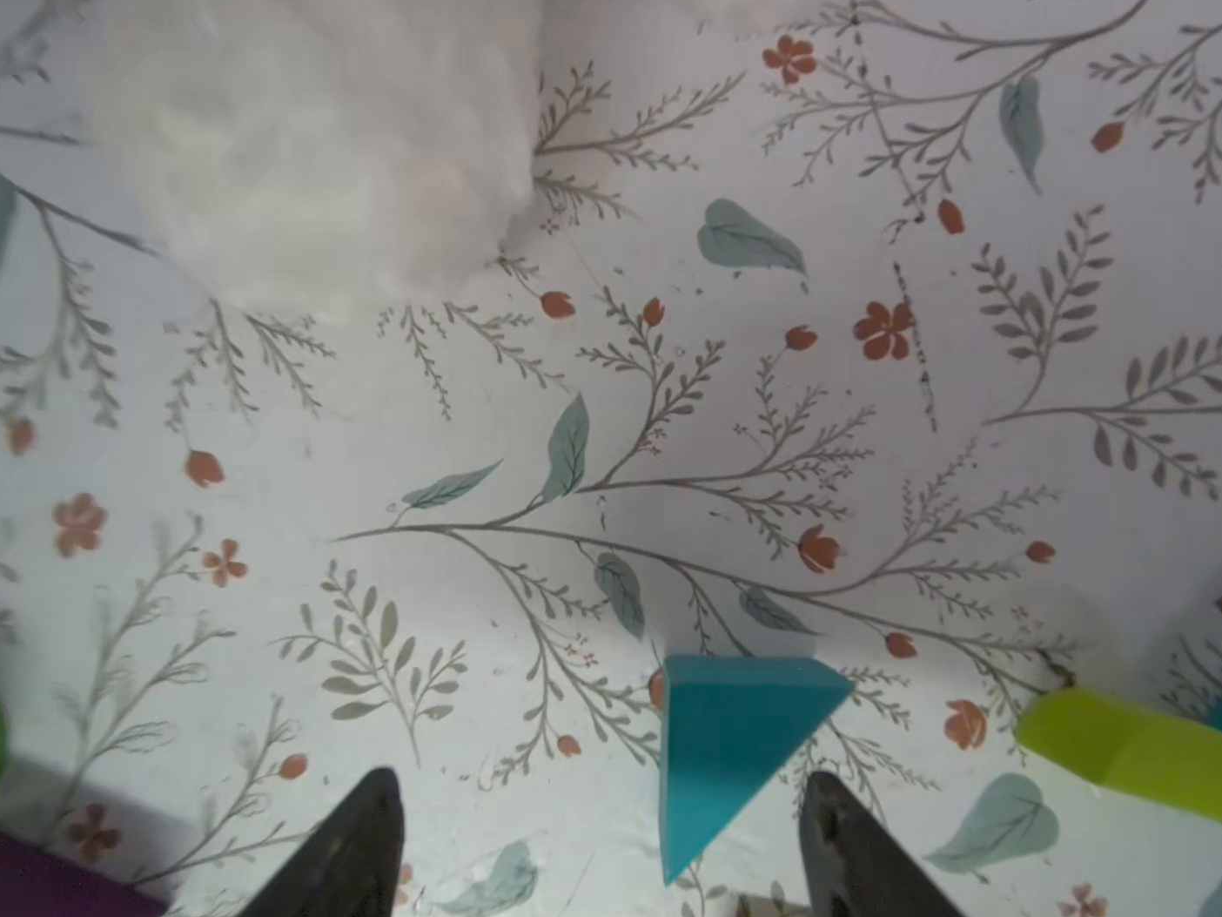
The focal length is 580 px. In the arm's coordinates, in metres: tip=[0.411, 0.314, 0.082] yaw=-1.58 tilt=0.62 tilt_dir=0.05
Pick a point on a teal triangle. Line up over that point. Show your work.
Teal triangle: pixel (731, 733)
Going straight down, the gripper lands at: (615, 716)
Offset right in the picture ≈ 0.026 m
Offset up in the picture ≈ 0.003 m
Picture right, in the arm's axes = (cos(yaw), sin(yaw)) = (cos(-1.58), sin(-1.58)) = (-0.009, -1.000)
Picture up, in the arm's axes = (-sin(yaw), cos(yaw)) = (1.000, -0.009)
Move = offset right × picture right + offset up × picture up = 0.026 × (-0.009, -1.000) + 0.003 × (1.000, -0.009) = (0.003, -0.026) m
New position = tip + move = (0.411, 0.314) + (0.003, -0.026) = (0.414, 0.288) m
Length of the move = √(0.003² + (-0.026)²) = 0.026 m
Lined up before the move (within 0.02 m)? 0.026 ≥ 0.02, so no
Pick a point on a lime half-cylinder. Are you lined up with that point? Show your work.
Lime half-cylinder: pixel (1138, 758)
Going straight down, the gripper lands at: (615, 716)
Offset right in the picture ≈ 0.111 m
Offset up in the picture ≈ 0.000 m
Picture right, in the arm's axes = (cos(yaw), sin(yaw)) = (cos(-1.58), sin(-1.58)) = (-0.009, -1.000)
Picture up, in the arm's axes = (-sin(yaw), cos(yaw)) = (1.000, -0.009)
Move = offset right × picture right + offset up × picture up = 0.111 × (-0.009, -1.000) + 0.000 × (1.000, -0.009) = (-0.001, -0.111) m
New position = tip + move = (0.411, 0.314) + (-0.001, -0.111) = (0.410, 0.203) m
Length of the move = √((-0.001)² + (-0.111)²) = 0.111 m
Lined up (within 0.02 m)? 0.111 ≥ 0.02, so no
